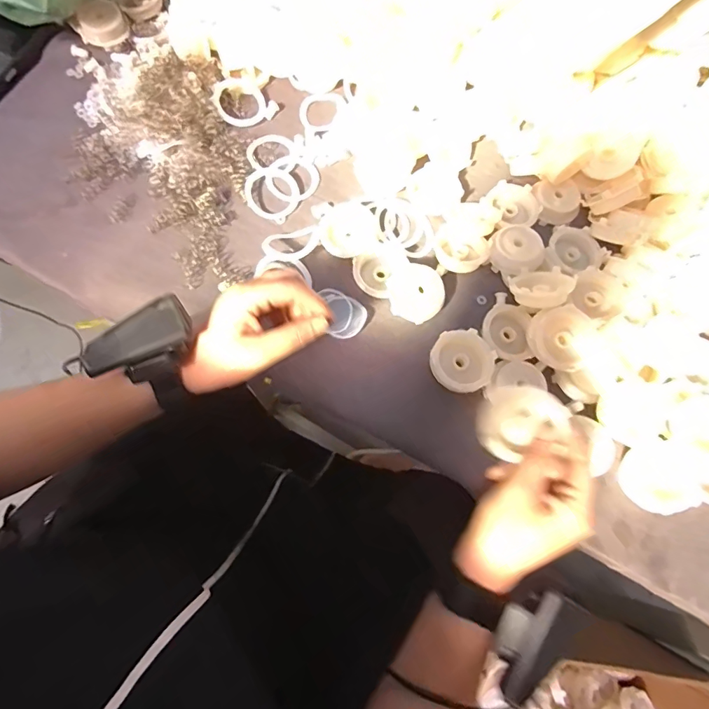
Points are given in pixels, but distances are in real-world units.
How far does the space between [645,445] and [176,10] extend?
0.664 meters

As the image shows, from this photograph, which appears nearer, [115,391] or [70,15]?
[115,391]

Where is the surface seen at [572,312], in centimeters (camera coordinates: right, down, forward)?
(19.1, -3.7, 38.8)

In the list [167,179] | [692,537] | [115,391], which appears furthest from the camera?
[167,179]

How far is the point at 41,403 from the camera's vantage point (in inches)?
12.41

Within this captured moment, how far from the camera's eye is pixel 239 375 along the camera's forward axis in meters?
0.318

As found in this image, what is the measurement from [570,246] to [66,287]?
493 millimetres

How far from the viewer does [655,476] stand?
0.372 m

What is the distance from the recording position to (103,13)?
1.608 ft

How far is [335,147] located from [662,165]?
343 millimetres

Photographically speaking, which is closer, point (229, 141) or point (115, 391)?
point (115, 391)

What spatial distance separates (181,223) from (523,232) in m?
0.335

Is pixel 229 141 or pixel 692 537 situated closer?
pixel 692 537

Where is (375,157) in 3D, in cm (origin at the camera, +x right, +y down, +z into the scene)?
(2.3, -21.0, 47.3)

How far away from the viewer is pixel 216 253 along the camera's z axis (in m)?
0.425

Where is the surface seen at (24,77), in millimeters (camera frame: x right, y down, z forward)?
(-363, -305, 487)

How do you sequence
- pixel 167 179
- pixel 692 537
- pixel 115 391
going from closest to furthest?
1. pixel 115 391
2. pixel 692 537
3. pixel 167 179

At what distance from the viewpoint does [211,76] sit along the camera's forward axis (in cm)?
48.1

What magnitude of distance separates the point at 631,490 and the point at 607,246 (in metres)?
0.233

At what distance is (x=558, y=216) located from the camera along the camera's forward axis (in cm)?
45.9

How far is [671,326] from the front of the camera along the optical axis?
1.376 feet

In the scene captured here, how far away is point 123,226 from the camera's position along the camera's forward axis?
0.441 m

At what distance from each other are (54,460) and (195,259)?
0.205m
